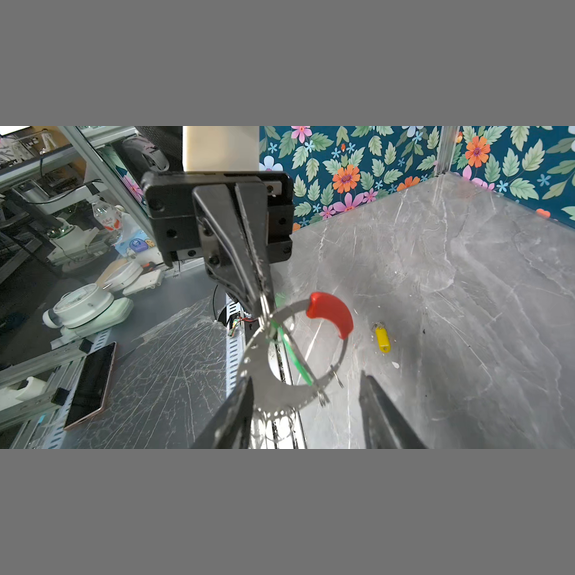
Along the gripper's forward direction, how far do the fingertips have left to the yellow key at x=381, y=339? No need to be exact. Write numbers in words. Twenty-five centimetres.
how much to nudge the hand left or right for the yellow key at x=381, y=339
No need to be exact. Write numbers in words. Fifteen centimetres to the right.
